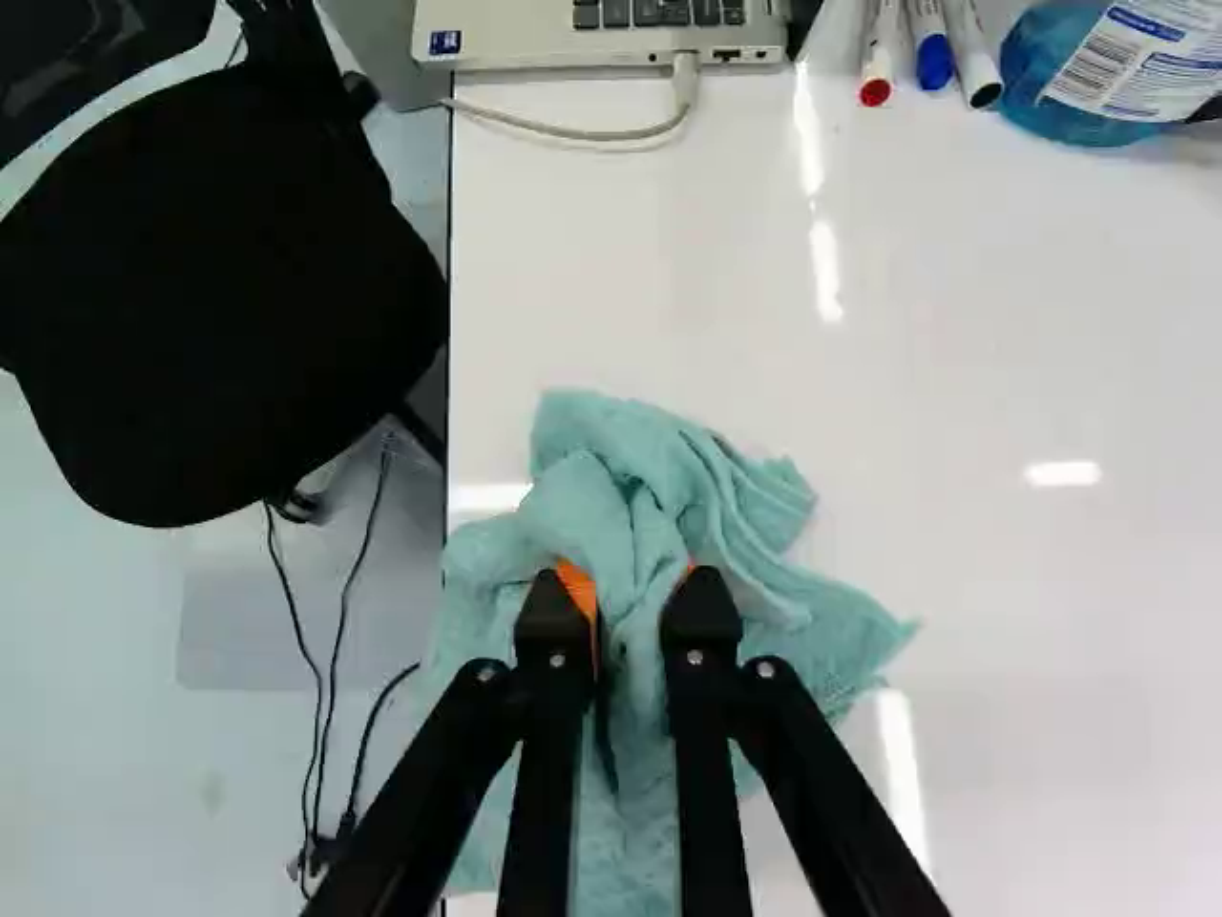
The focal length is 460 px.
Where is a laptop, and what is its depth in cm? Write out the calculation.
Pixel: (556, 33)
Endpoints: (411, 37), (787, 37)
Size in pixels = 787 − 411 = 376 px
True size ≈ 21.9 cm
Depth = focal length × true size / size in pixels = 460 × 21.9 / 376 = 26.8 cm
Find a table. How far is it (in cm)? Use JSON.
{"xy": [1070, 671], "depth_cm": 20.0}
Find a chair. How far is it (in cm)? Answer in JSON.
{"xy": [222, 316], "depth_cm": 47.2}
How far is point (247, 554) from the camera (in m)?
0.99
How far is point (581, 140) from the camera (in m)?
0.26
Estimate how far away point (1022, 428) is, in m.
0.22
